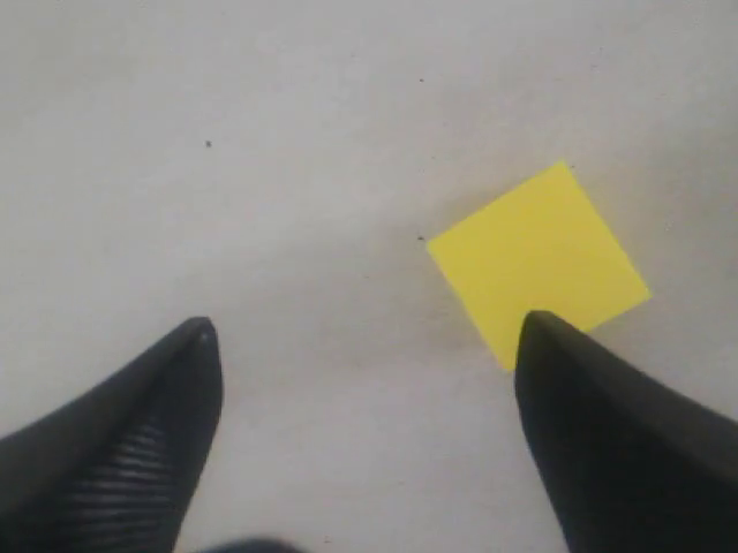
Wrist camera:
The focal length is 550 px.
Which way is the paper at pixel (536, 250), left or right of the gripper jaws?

Horizontally, the paper is offset from the gripper to the right.

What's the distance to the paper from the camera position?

The paper lies at roughly 8.5 inches from the camera.

